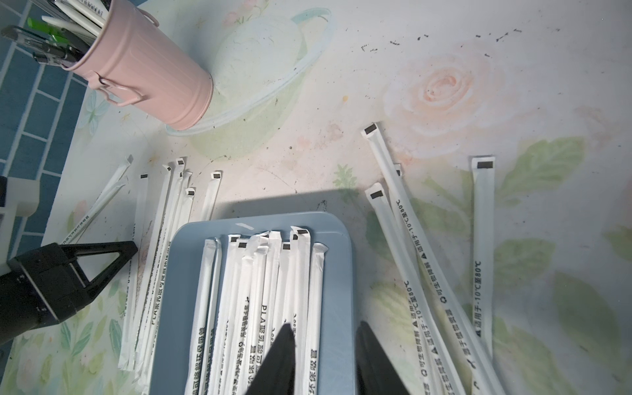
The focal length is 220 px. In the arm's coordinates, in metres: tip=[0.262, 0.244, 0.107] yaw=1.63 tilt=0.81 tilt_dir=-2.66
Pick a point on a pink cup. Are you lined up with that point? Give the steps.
Pink cup: pixel (135, 65)
Where the gripper would land if lowered straight down: (367, 300)
Offset right in the picture ~ -0.217 m
Offset up in the picture ~ 0.218 m
Picture right, in the arm's axes = (cos(yaw), sin(yaw)) = (cos(1.63), sin(1.63)) = (-0.059, 0.998)
Picture up, in the arm's axes = (-sin(yaw), cos(yaw)) = (-0.998, -0.059)
Move = offset right * picture right + offset up * picture up = -0.217 * (-0.059, 0.998) + 0.218 * (-0.998, -0.059) = (-0.205, -0.229) m
New position = tip + move = (0.262, 0.244) + (-0.205, -0.229) = (0.057, 0.015) m
Length of the move = sqrt((-0.205)**2 + (-0.229)**2) = 0.307 m
Lined up (within 0.02 m)? 0.307 >= 0.02, so no
